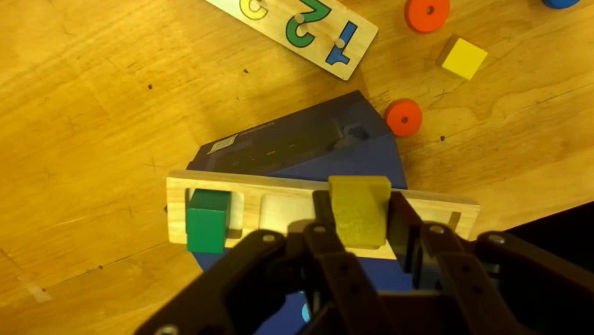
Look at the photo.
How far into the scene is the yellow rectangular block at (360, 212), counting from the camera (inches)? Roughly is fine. 6 inches
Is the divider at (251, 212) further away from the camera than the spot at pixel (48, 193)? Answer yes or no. No
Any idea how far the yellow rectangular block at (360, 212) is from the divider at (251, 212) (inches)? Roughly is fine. 4 inches
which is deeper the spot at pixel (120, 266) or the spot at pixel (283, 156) The spot at pixel (120, 266)
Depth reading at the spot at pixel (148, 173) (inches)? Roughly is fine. 15 inches
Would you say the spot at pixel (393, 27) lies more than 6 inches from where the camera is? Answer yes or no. Yes
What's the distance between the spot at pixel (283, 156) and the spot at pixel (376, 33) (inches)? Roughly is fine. 6 inches
